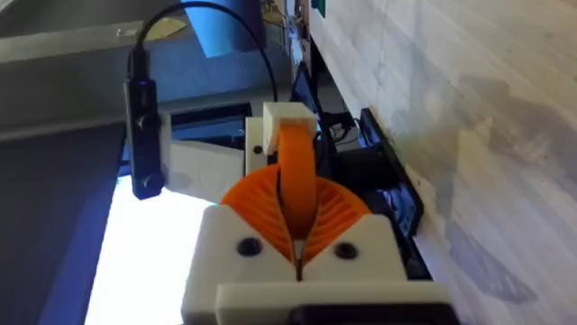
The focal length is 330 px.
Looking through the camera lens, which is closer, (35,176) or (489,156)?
(489,156)

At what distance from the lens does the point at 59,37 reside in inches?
152.87

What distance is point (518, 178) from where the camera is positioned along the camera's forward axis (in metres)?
0.234

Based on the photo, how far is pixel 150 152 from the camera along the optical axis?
35.3cm

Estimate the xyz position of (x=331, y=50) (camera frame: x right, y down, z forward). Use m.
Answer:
(0.082, -0.228, 0.698)

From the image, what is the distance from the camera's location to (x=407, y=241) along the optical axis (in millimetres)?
432

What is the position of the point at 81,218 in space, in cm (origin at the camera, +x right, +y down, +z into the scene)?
(-198.9, 56.7, 310.8)

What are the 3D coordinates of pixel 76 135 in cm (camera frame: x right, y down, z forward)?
(-244.5, -24.9, 372.6)

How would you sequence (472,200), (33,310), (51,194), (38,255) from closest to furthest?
(472,200) < (33,310) < (38,255) < (51,194)

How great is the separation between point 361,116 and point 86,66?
4.308 metres

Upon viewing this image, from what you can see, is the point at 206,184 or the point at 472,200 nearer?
the point at 472,200

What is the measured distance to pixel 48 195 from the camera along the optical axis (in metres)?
3.215

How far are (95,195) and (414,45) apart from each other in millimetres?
3625

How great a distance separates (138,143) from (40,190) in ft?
12.250

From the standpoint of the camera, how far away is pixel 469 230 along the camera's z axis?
306mm

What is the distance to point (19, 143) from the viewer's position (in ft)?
11.722

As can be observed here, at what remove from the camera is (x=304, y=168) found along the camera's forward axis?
182 millimetres

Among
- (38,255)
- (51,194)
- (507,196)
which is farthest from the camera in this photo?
(51,194)

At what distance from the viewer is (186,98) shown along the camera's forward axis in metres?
4.321

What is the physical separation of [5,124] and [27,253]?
196.5 centimetres

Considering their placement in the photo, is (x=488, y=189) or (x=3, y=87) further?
(x=3, y=87)

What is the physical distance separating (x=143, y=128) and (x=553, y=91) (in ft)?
1.134

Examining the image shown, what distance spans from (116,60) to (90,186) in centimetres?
155.5
